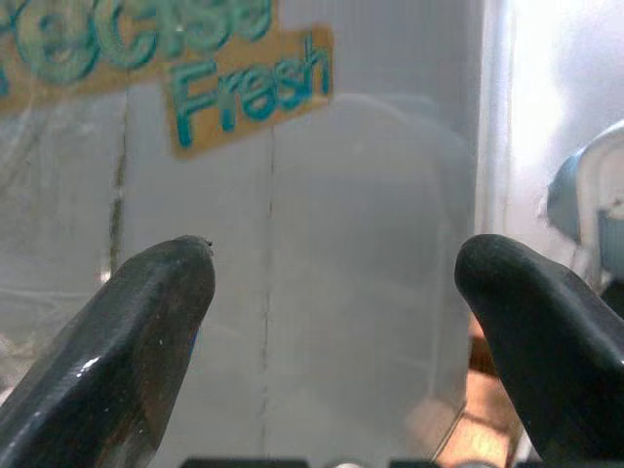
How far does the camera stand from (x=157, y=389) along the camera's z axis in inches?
2.79

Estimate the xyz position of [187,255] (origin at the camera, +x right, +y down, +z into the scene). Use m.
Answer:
(-0.026, 0.005, 0.083)

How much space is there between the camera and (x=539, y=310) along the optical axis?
72 millimetres

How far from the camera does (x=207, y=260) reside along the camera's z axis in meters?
0.095

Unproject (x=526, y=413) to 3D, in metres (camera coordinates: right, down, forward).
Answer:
(0.040, 0.034, 0.074)

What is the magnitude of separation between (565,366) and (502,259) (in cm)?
2.6

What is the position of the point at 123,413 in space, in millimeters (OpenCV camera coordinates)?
(-29, 28, 61)

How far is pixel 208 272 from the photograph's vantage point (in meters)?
0.096

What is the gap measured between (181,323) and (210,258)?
22 millimetres

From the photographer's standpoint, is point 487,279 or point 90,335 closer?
point 90,335

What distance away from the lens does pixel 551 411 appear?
0.225 feet

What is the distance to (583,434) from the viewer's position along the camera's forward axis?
0.062 metres

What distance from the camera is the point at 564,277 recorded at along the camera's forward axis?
7.5 cm

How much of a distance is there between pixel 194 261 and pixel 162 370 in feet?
0.076

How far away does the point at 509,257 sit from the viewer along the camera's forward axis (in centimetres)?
8.6

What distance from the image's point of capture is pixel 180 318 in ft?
0.257

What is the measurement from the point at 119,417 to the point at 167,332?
0.050ft
